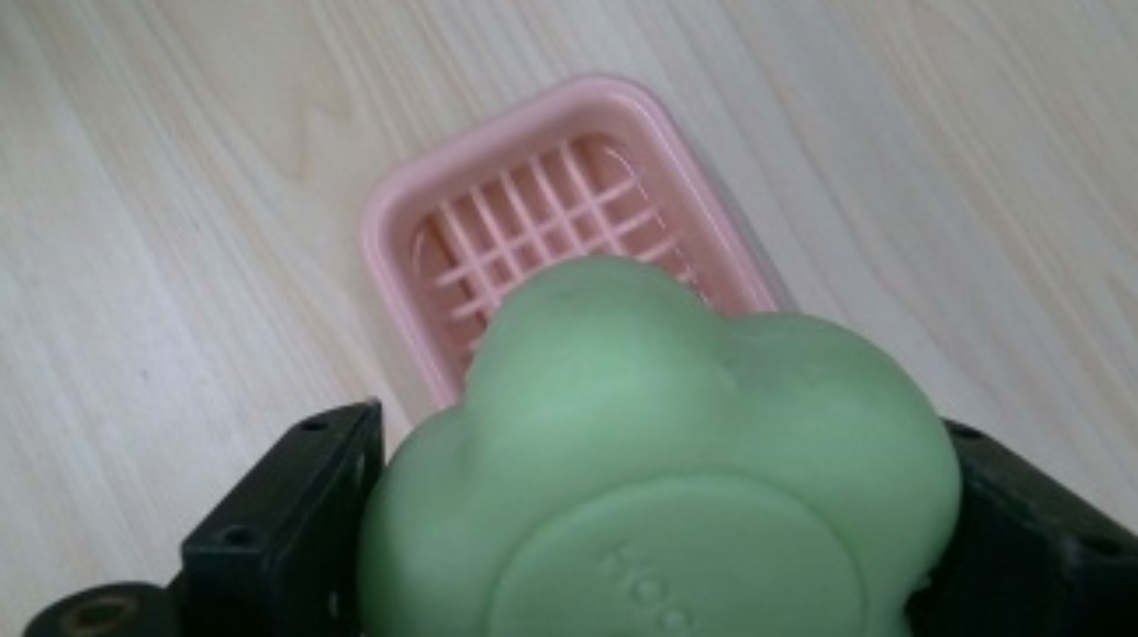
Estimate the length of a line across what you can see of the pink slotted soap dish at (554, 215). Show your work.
Actual span ≈ 8.7 cm
Edges: (399, 334), (709, 179)
Span in pixels = √((709 - 399)² + (334 - 179)²) = 347 px
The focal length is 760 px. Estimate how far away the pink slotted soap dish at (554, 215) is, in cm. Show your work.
Distance from the camera = focal length × actual span / span in pixels = 760 × 8.7 / 347 = 19.1 cm
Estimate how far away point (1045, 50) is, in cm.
22.4
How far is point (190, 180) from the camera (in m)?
0.224
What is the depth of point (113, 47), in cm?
22.9
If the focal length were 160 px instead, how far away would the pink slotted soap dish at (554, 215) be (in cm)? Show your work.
Distance from the camera = focal length × actual span / span in pixels = 160 × 8.7 / 347 = 4.0 cm
